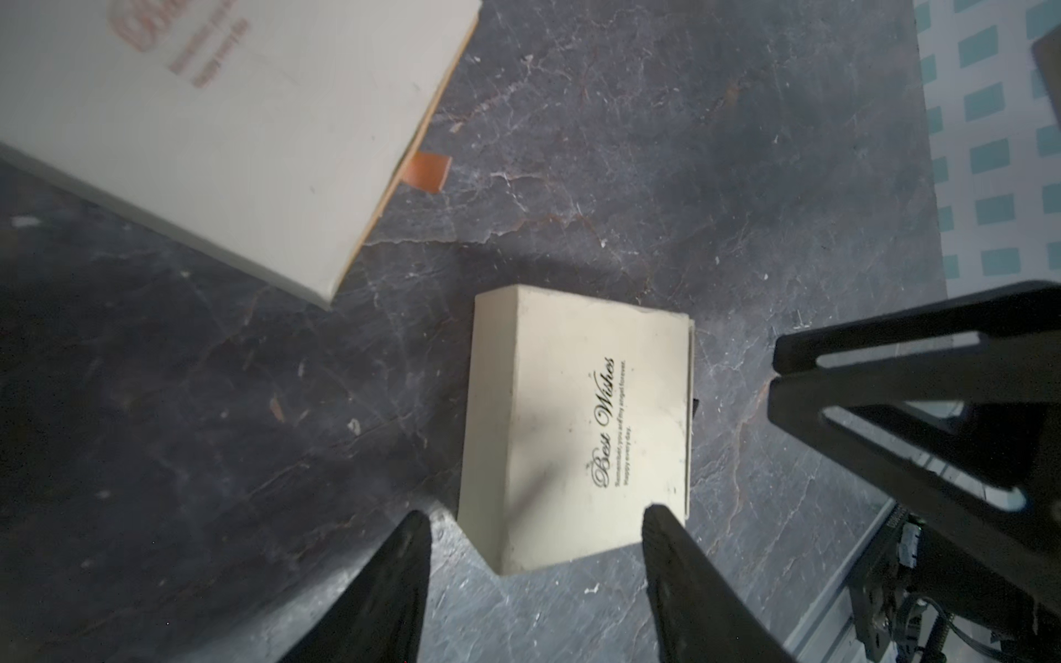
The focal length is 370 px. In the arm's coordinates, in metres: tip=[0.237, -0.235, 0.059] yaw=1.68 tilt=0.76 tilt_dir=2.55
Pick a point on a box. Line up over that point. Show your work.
Box: at (580, 385)
Spot straight below the gripper: (507, 510)
Error right in the picture ≈ 0.026 m
Error up in the picture ≈ 0.033 m
Picture right, in the arm's axes = (cos(yaw), sin(yaw)) = (cos(1.68), sin(1.68)) = (-0.109, 0.994)
Picture up, in the arm's axes = (-sin(yaw), cos(yaw)) = (-0.994, -0.109)
Move = error right × picture right + error up × picture up = 0.026 × (-0.109, 0.994) + 0.033 × (-0.994, -0.109) = (-0.036, 0.022) m
Goal = tip + move = (0.237, -0.235) + (-0.036, 0.022) = (0.201, -0.213) m
Length of the move = √((-0.036)² + 0.022²) = 0.042 m
Already lined up (within 0.02 m)? 0.042 ≥ 0.02, so no
